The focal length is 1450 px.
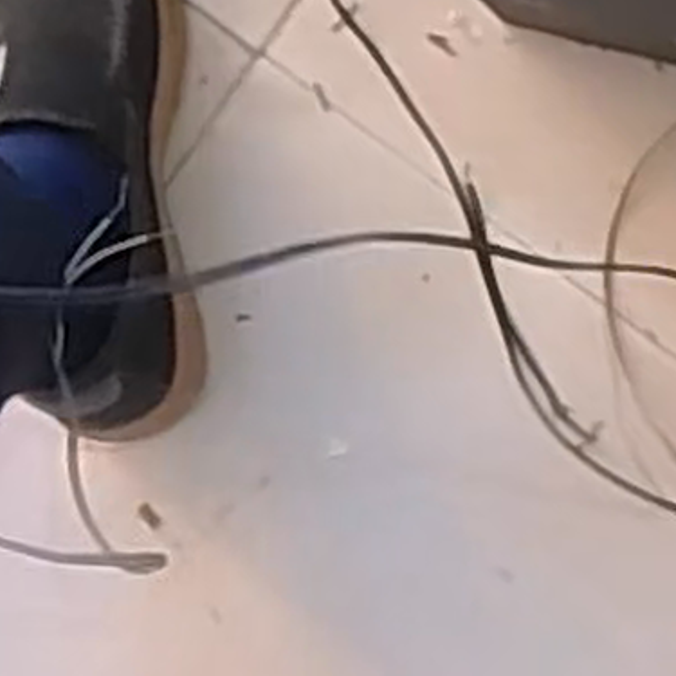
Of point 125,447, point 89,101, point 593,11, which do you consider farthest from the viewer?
point 125,447

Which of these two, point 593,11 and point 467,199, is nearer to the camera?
point 593,11

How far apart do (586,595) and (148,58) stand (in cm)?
32.3

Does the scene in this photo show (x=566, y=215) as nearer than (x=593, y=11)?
No

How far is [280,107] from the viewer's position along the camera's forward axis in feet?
2.235

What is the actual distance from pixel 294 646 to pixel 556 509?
0.483ft

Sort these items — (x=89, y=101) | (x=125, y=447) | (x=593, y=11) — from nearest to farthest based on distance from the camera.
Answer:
(x=593, y=11) → (x=89, y=101) → (x=125, y=447)

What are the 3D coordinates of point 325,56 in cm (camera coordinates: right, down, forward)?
(-0.6, -13.2, 67.6)

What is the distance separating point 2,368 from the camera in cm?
53.5

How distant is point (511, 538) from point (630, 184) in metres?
0.176

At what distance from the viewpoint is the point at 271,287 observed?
0.696 m

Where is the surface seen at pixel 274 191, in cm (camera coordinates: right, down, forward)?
(-3.0, -6.9, 68.4)

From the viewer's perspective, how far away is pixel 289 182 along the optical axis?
0.683 m

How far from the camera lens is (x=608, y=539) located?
68.0cm

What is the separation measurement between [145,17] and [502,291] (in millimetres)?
208

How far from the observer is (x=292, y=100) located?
0.680m

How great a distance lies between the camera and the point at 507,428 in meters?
0.683

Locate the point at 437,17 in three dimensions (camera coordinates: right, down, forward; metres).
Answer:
(0.046, -0.150, 0.665)

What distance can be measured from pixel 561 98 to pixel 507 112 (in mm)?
26

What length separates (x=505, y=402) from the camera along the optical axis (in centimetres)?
68.1

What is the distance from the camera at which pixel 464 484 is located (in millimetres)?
690
